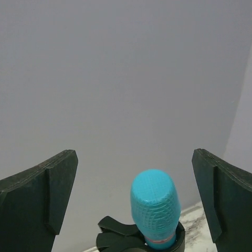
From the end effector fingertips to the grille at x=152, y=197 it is 4 centimetres.
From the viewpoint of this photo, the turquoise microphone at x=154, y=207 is 16 centimetres away.
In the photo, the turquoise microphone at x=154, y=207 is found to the right of the gripper.
